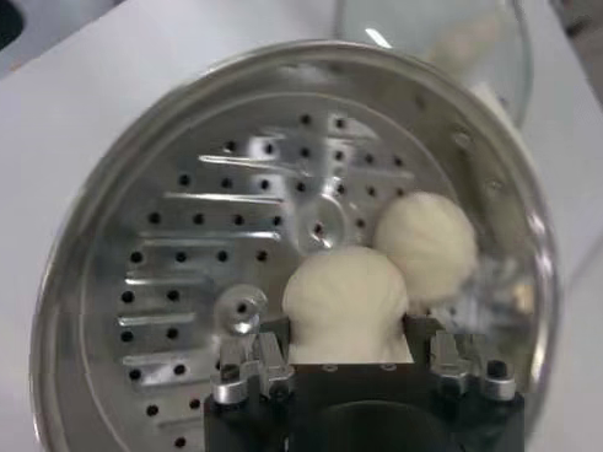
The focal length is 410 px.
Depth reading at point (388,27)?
~0.465 meters
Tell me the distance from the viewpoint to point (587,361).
~0.454 meters
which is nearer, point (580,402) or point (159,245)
Point (159,245)
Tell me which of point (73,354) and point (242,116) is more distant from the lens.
Point (242,116)
